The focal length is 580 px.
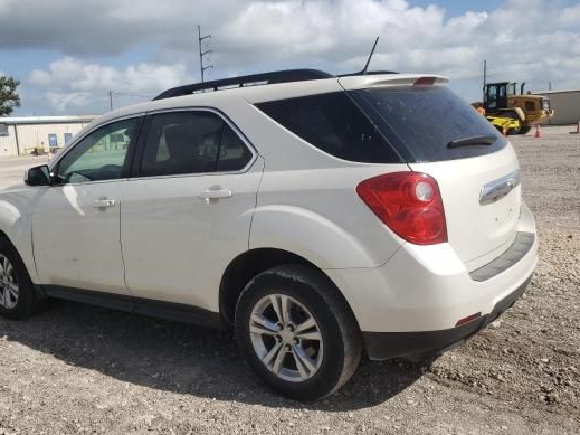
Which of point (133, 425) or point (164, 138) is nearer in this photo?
point (133, 425)

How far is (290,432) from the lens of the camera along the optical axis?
10.2 ft

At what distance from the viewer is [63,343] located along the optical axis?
14.8ft

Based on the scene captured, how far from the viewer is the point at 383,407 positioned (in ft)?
10.9

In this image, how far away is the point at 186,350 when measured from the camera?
4.25 metres

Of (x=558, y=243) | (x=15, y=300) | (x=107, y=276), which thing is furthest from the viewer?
(x=558, y=243)

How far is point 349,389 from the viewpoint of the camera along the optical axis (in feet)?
11.6

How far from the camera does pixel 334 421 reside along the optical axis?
3.20m

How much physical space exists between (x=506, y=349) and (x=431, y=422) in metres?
1.09

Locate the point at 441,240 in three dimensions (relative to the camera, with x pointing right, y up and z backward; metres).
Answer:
(0.77, -0.12, -2.98)

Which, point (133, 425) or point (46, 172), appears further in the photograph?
point (46, 172)

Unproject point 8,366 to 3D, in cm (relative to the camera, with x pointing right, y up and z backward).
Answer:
(-206, -108, -410)

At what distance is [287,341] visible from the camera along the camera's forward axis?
335 centimetres

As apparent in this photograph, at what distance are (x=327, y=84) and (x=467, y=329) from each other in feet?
5.10

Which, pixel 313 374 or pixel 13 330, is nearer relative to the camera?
pixel 313 374

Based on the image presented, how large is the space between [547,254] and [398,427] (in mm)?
3890

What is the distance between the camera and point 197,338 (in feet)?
14.7

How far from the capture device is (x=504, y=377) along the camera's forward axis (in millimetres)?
3592

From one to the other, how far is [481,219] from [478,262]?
0.78 feet

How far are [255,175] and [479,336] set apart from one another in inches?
82.3

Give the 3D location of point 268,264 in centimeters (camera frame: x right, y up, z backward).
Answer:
(-13, -29, -352)

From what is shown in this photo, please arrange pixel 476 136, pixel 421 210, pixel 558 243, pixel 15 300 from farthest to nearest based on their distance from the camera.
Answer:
pixel 558 243 → pixel 15 300 → pixel 476 136 → pixel 421 210

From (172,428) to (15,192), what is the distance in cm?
278
